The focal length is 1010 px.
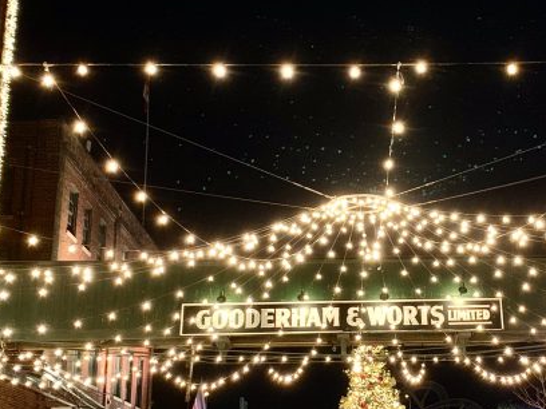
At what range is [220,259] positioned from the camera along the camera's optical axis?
25207 millimetres

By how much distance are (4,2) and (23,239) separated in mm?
7226

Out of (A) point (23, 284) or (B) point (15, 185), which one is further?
(B) point (15, 185)

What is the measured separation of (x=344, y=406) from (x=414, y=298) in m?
17.0

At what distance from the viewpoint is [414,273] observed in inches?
978

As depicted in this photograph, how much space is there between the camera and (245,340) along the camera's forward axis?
24.9 meters

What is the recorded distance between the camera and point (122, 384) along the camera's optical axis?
41.6 m

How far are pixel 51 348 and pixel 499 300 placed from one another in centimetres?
1336

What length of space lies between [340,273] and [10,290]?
29.5ft

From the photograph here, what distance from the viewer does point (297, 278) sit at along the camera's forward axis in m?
25.0

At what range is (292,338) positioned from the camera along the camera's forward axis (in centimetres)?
2468

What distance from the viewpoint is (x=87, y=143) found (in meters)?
37.7

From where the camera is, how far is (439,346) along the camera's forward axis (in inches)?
1082

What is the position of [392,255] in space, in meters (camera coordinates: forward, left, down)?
(24.92, -2.98, 1.28)

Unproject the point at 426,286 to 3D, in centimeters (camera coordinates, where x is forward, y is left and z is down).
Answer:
(2480, -381, 205)

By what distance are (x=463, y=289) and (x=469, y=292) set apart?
0.17m

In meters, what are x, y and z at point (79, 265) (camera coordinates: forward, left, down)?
(26.41, 4.88, 1.57)

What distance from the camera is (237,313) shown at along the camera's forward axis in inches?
975

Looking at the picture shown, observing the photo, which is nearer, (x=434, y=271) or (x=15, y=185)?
(x=434, y=271)

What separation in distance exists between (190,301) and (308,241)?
327 cm
